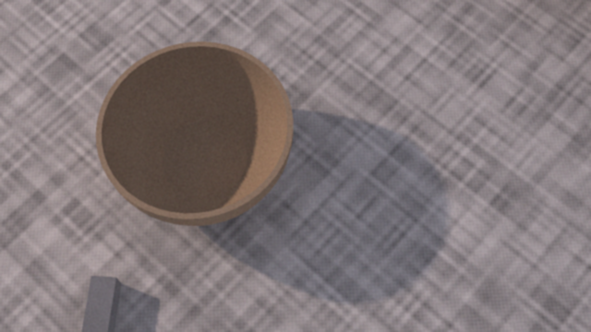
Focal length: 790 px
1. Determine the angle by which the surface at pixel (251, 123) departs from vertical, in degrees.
49
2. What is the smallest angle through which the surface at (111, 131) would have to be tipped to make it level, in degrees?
78
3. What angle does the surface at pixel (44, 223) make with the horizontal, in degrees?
0
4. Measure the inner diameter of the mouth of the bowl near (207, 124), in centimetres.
8
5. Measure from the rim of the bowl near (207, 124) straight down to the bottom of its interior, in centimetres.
3
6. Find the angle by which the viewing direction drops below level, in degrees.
66
